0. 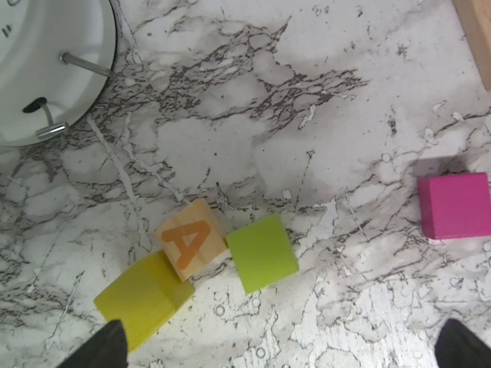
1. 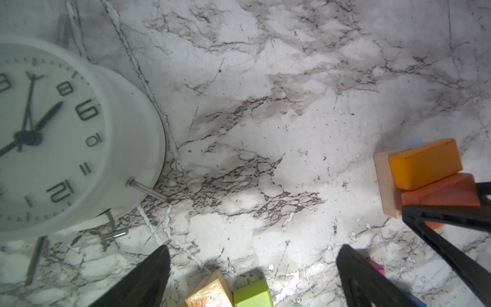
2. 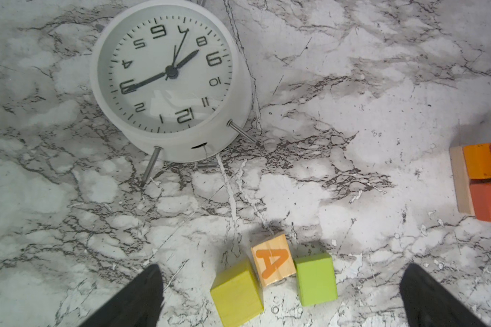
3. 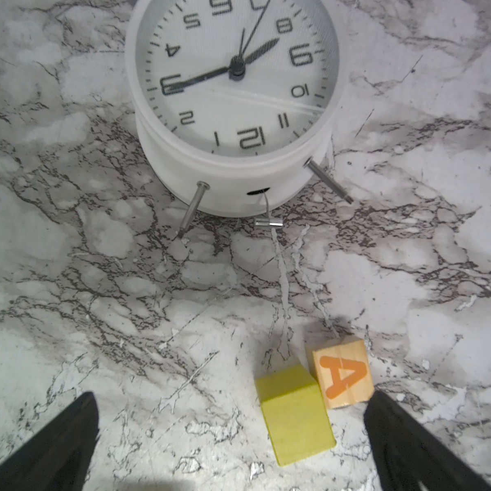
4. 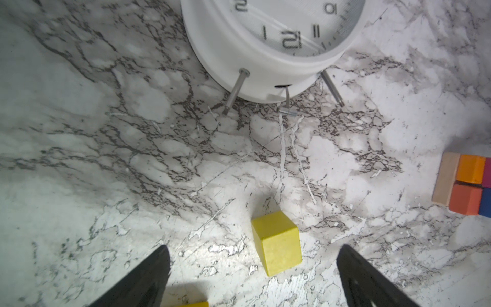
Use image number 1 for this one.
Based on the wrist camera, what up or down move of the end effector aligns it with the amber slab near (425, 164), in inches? up 0.6
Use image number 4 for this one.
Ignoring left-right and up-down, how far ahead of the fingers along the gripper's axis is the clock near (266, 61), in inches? 1.4
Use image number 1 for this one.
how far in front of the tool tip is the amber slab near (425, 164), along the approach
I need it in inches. 2.7
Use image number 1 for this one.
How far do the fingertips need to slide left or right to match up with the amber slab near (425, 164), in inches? right 5.9
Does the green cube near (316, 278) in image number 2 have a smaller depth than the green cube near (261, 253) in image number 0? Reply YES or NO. NO
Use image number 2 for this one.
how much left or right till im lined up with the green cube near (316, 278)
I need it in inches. right 1.2
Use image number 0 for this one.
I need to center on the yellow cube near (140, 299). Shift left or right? left
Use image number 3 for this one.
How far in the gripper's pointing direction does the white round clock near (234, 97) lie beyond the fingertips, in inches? 3.4
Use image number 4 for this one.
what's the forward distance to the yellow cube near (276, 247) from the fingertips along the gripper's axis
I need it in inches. 0.9
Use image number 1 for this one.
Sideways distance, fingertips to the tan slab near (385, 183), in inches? right 5.1
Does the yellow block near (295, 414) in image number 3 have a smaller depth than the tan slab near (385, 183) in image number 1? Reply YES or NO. YES
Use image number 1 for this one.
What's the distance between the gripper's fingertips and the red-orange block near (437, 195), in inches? 6.4
